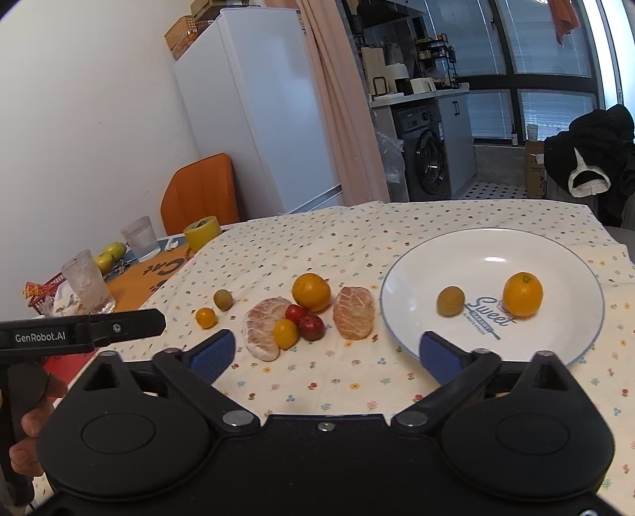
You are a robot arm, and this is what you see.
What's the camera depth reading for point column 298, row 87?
Looks like 1.029 m.

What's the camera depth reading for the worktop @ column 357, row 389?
Looks like 0.220 m.

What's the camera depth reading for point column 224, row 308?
Looks like 0.364 m.

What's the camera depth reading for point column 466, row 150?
Looks like 2.204 m.

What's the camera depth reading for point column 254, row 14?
Looks like 0.808 m.

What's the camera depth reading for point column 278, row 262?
Looks like 0.444 m.

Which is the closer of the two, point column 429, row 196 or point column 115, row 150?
Should be point column 115, row 150.

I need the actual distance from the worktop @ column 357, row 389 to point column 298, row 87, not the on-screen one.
I'd say 1.141 m.

